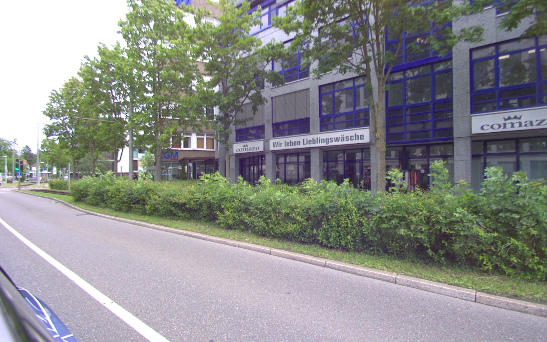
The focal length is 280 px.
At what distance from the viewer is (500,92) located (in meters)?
11.6

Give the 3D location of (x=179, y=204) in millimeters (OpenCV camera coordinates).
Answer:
(-2970, 1107, 9373)

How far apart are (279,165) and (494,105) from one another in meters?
17.6

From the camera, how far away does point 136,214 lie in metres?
10.8

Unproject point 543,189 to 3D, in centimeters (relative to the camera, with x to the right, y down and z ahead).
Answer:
(379, 25, 392)

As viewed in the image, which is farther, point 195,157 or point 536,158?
point 195,157

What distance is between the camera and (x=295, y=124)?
60.5 ft

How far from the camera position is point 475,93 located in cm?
1221

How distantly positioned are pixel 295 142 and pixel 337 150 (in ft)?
10.5

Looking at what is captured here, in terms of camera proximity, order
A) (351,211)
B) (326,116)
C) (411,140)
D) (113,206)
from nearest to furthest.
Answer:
(351,211), (113,206), (411,140), (326,116)

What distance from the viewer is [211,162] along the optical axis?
32687 millimetres

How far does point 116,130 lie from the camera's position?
84.7 feet

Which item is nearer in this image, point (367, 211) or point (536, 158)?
point (367, 211)

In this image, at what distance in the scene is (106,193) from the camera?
42.4 feet

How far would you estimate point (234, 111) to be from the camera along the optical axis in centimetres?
1779

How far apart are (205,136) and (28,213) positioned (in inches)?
825

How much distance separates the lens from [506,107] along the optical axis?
37.7 ft

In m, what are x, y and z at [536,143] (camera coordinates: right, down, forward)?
(12.18, -1.17, 12.97)

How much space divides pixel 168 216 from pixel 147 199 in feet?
4.11

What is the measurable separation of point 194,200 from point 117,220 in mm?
4025

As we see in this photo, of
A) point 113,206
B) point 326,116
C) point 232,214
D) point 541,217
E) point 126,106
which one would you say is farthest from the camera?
point 126,106

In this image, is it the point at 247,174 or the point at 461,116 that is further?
the point at 247,174

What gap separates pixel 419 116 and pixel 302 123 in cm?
666
